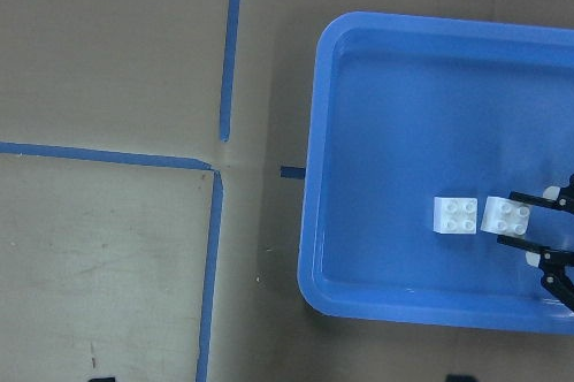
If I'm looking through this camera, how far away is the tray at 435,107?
Roughly 49.1 cm.
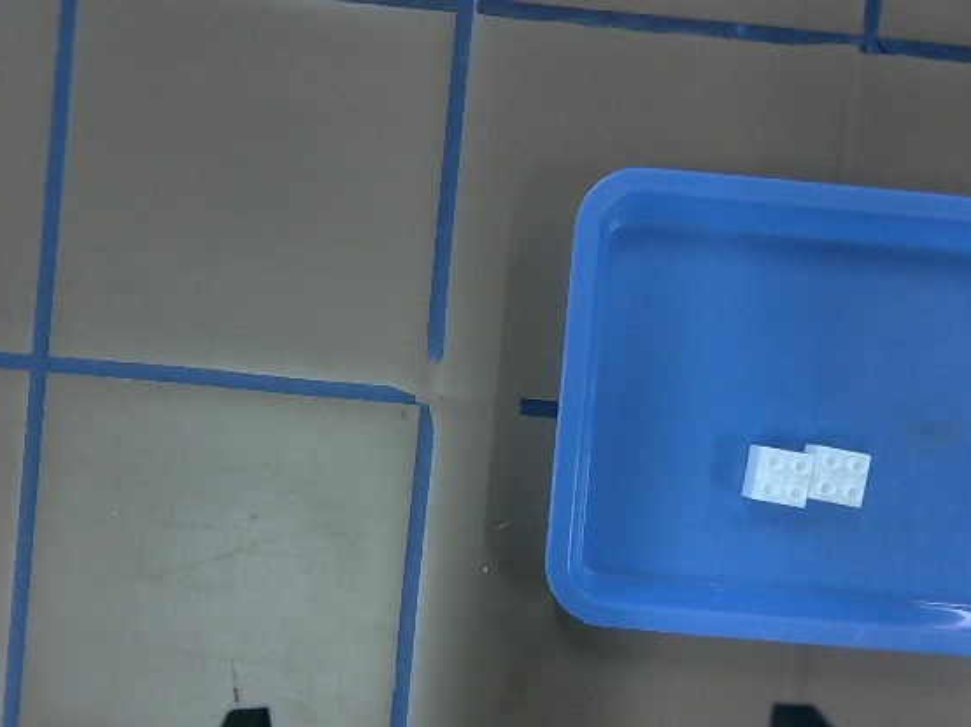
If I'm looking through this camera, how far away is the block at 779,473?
Roughly 48.0 cm.
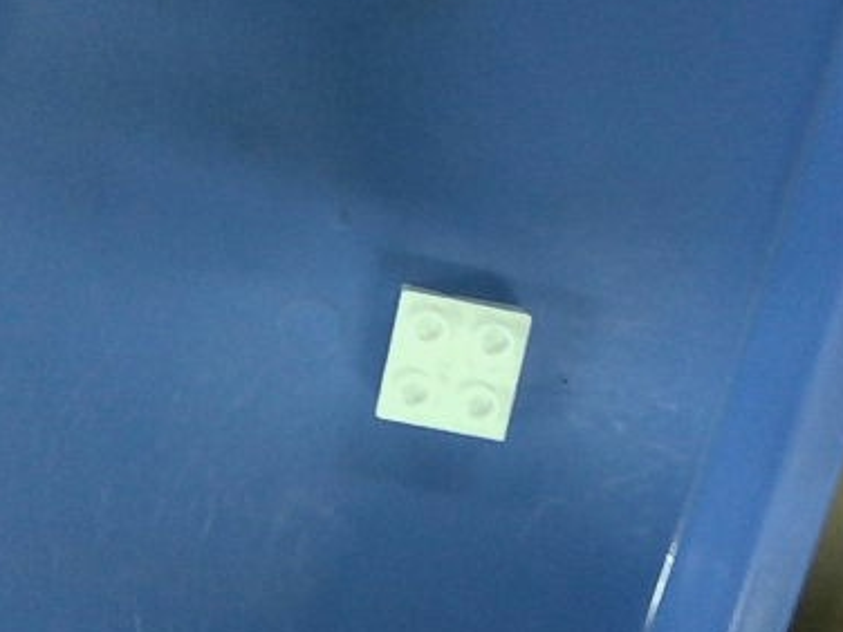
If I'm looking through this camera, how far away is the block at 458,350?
Roughly 25.2 cm.
